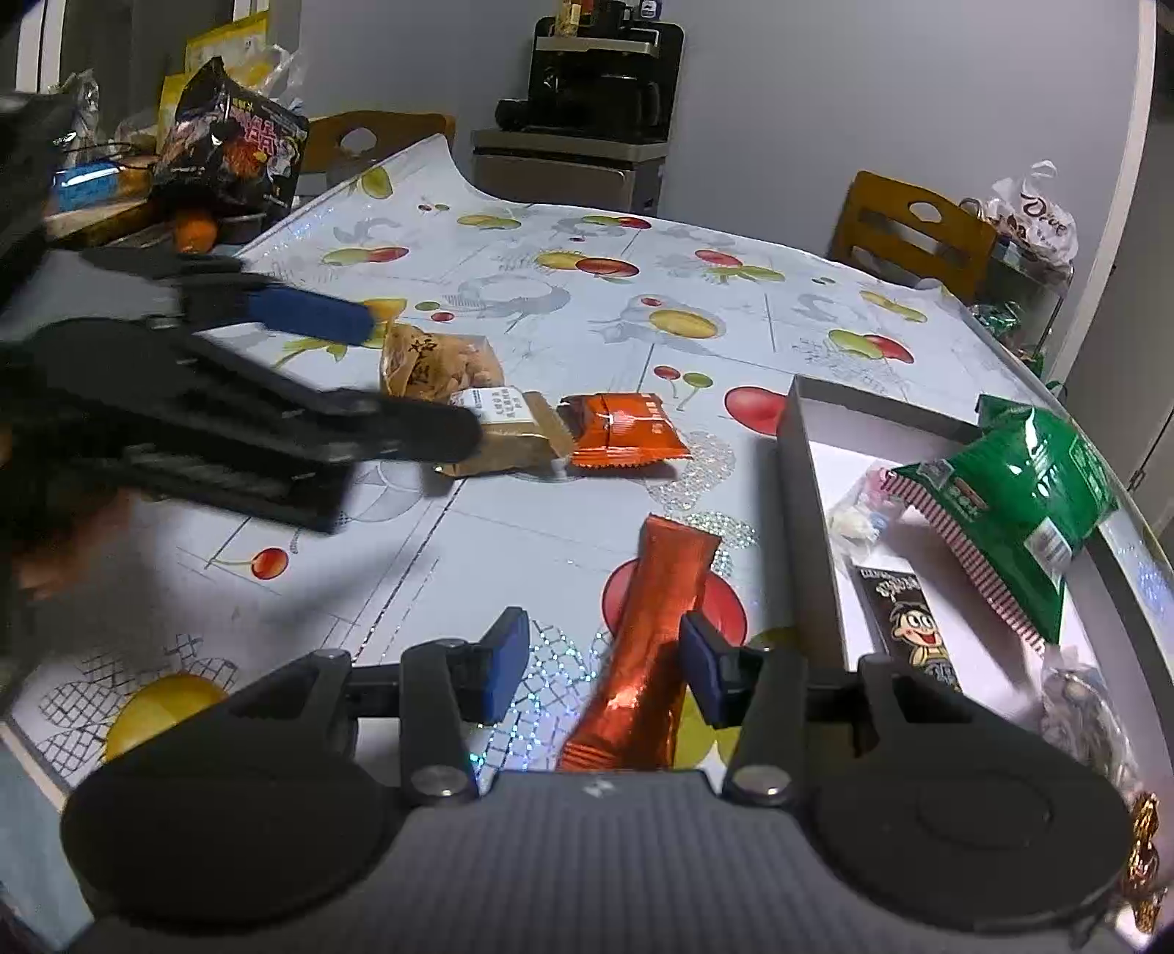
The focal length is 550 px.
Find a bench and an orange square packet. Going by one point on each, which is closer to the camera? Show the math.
Bench: pixel (558, 331), depth: about 37.5 cm
Orange square packet: pixel (624, 430), depth: about 25.4 cm
Depths: 25.4 < 37.5
Closer to the camera: orange square packet
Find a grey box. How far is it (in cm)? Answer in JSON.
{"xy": [804, 470], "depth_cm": 22.3}
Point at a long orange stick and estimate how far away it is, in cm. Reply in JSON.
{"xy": [654, 646], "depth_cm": 17.3}
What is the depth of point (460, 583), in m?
0.199
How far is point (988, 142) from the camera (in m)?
0.930
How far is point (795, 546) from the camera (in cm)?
21.8
